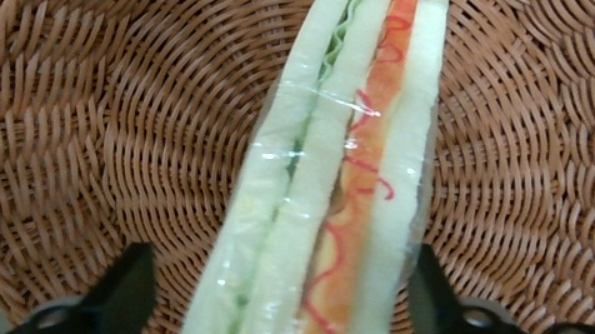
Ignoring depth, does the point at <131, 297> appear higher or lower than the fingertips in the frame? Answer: The point at <131, 297> is lower in the frame.
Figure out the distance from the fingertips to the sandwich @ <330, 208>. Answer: The straight-line distance between the gripper tips and the sandwich @ <330, 208> is 4.1 centimetres.
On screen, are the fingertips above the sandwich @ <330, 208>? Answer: No.
